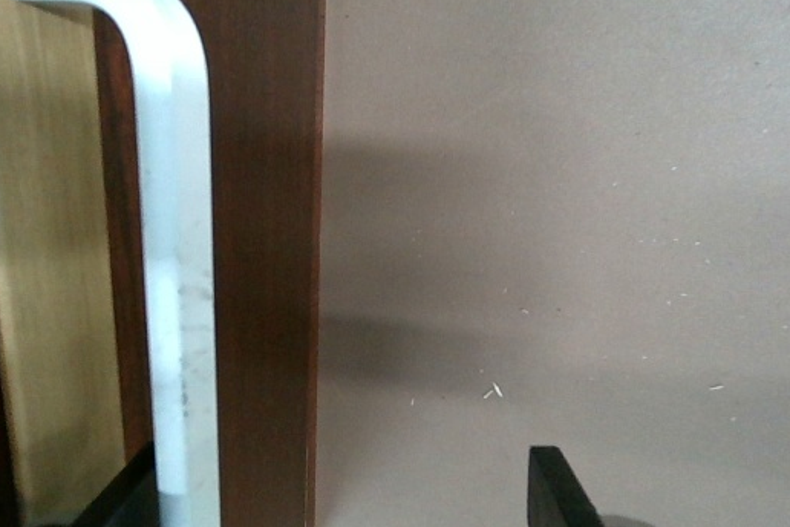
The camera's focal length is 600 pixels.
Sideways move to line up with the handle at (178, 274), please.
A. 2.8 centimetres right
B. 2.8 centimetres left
B. 2.8 centimetres left
